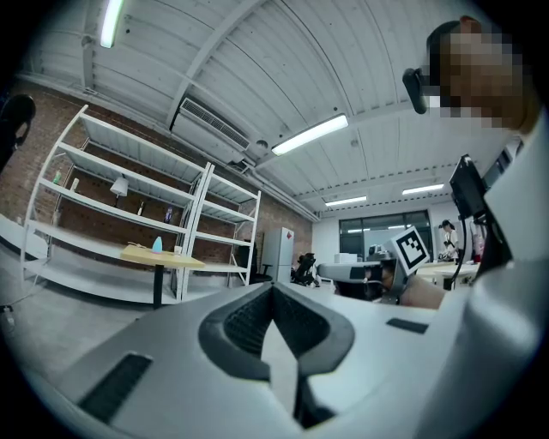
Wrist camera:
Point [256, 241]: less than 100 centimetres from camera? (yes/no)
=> No
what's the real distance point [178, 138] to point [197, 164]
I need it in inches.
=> 22.2 inches
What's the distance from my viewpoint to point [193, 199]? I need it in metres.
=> 1.429 metres
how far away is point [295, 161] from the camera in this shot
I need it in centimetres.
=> 266.1 centimetres
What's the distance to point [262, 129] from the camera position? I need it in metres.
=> 1.975 metres
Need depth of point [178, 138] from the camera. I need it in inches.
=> 66.2 inches
